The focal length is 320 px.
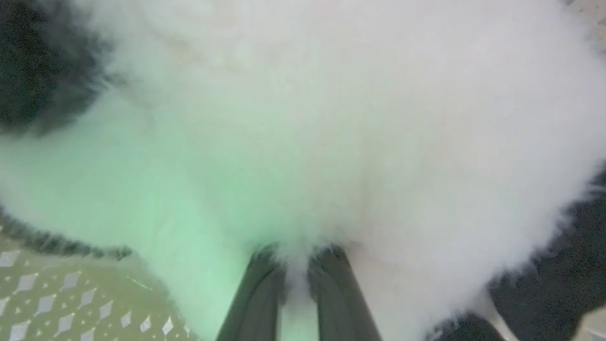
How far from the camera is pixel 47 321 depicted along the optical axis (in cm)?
11.3

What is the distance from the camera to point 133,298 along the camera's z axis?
143mm

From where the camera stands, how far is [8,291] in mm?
107

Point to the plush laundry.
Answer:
(340, 122)

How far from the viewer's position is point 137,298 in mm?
145

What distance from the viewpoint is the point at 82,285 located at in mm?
132

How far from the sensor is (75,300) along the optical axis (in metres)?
0.126
